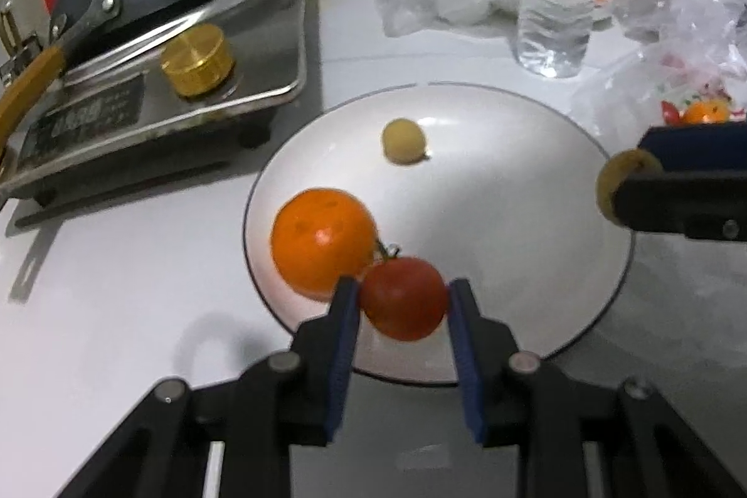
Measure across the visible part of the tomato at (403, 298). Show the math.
Actual size ≈ 2.7 cm
Opposite edges: (403, 256), (403, 342)
Size in the image = 342 - 256 = 86 px
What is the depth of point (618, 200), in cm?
9.9
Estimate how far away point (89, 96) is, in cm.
19.2
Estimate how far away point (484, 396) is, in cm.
7.2
